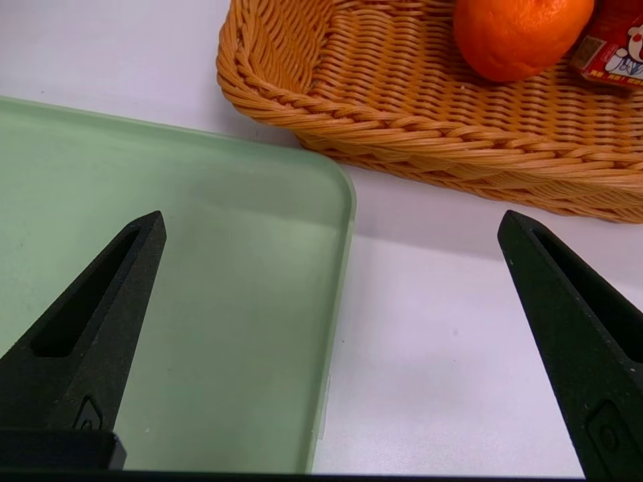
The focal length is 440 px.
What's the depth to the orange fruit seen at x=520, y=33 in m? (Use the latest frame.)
Around 0.24m.

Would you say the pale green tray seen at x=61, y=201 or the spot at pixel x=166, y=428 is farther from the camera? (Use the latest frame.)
The pale green tray seen at x=61, y=201.

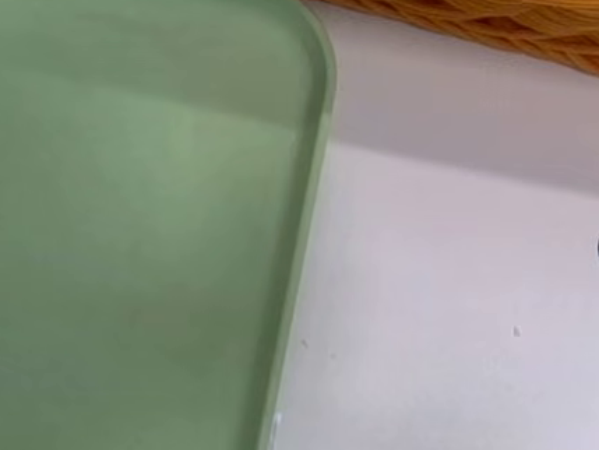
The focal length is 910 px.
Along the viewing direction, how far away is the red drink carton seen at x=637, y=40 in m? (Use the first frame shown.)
Around 0.25m.

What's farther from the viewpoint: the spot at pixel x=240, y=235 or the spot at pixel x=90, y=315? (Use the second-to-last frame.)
The spot at pixel x=240, y=235.

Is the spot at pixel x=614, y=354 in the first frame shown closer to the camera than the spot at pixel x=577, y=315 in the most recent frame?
Yes.

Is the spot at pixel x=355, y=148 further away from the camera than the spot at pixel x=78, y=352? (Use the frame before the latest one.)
Yes.

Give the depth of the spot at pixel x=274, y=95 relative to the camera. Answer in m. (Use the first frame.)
Around 0.19m.

